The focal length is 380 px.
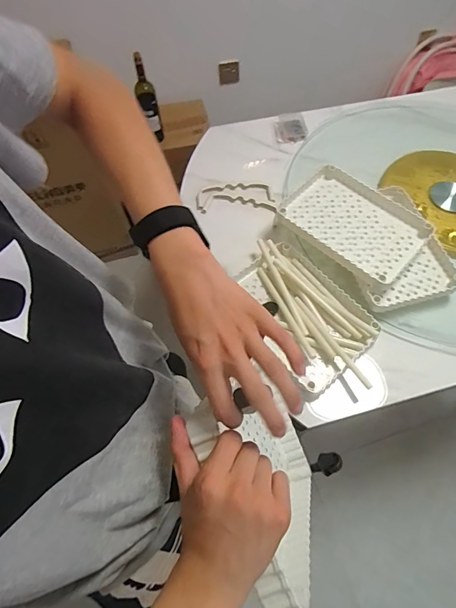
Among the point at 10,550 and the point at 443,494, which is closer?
the point at 10,550

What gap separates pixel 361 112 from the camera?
1089 millimetres

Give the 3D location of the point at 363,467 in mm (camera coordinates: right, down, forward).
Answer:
(491, 576, 1378)

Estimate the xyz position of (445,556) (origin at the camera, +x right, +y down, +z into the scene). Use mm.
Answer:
(710, 812, 1253)

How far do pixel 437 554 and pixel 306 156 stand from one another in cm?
132.5

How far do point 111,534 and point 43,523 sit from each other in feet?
0.271

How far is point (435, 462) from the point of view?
1.396 m

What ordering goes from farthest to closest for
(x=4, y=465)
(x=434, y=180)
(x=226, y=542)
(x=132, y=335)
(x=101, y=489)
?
(x=434, y=180) > (x=132, y=335) > (x=101, y=489) > (x=226, y=542) > (x=4, y=465)

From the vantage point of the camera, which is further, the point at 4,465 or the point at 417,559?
the point at 417,559

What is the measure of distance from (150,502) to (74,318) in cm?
18.2

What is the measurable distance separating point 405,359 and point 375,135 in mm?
687

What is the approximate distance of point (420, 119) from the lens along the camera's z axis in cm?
105.3

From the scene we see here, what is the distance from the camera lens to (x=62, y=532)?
0.323m

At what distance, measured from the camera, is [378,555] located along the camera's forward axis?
3.801ft

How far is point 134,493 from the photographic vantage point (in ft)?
1.193

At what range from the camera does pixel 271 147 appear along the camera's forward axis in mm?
1021

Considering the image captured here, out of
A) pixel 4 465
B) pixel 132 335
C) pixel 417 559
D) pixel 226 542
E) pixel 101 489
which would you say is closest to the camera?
pixel 4 465

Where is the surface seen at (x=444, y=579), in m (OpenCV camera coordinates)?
(0.683, 0.855, 1.216)

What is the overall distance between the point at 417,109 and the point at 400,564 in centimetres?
135.8

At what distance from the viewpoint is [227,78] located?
1557 mm

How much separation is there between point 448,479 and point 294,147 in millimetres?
1277

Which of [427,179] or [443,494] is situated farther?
[443,494]

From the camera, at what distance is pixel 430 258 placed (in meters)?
0.783
